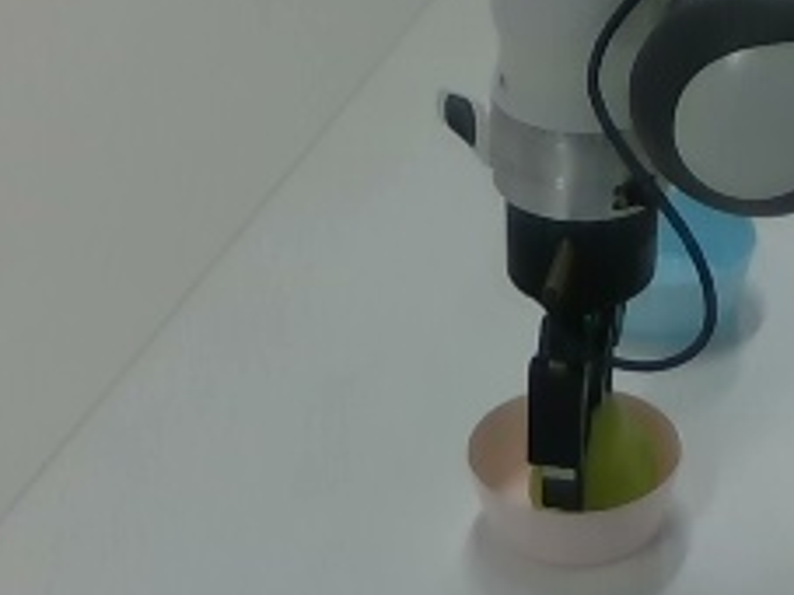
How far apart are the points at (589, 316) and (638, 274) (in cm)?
3.1
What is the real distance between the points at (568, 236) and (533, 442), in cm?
10.1
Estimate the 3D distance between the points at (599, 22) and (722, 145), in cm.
10.9
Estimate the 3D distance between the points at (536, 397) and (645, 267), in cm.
8.2
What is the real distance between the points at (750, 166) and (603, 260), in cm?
16.7
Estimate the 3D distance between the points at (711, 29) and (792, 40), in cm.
3.2
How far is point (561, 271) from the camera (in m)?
1.014
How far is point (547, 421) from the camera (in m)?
1.028
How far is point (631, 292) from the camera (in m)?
1.026
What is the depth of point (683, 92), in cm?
84.5
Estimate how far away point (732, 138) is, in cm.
84.3
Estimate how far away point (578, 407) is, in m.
1.019
